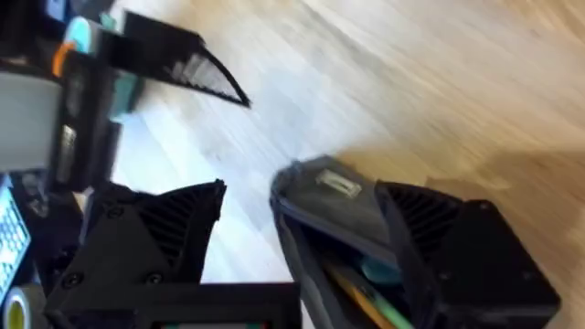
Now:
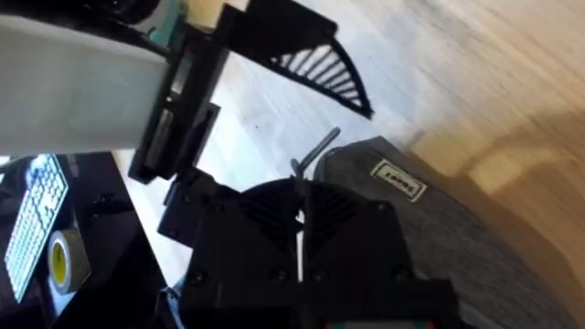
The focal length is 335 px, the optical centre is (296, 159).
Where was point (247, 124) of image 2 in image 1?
[209, 156]
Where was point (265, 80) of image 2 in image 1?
[223, 117]
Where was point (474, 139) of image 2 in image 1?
[397, 147]
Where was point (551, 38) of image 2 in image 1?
[440, 66]
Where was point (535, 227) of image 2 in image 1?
hidden
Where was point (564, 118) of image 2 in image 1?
[457, 124]
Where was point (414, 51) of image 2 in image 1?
[343, 82]
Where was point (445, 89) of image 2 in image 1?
[370, 110]
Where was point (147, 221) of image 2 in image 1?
hidden
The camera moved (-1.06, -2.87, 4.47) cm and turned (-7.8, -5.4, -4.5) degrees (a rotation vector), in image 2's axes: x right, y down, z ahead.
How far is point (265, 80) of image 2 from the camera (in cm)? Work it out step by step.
In image 1: (223, 117)
Lens distortion: small
Without the rotation = (223, 117) rotated by (7.8, 5.4, 4.5) degrees = (259, 66)
Disparity in y = 66 − 80 = -14 px
Pixels from centre = 66 − 159 = -93 px
Depth = (focal length × move down − pixels from centre × move ahead) / disparity = (335 × (-2.87) − (-93) × 4.47) / (-14) = (-961.45 − (-415.71)) / (-14) = -545.74 / (-14) = 39.0 cm
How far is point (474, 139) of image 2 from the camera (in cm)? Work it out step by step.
In image 1: (397, 147)
Lens distortion: small
Without the rotation = (397, 147) rotated by (7.8, 5.4, 4.5) degrees = (437, 109)
Disparity in x = 437 − 474 = -37 px
Pixels from centre = 437 − 296 = 141 px
Depth = (focal length × move right − pixels from centre × move ahead) / disparity = (335 × (-1.06) − 141 × 4.47) / (-37) = (-355.1 − 630.27) / (-37) = -985.37 / (-37) = 26.6 cm
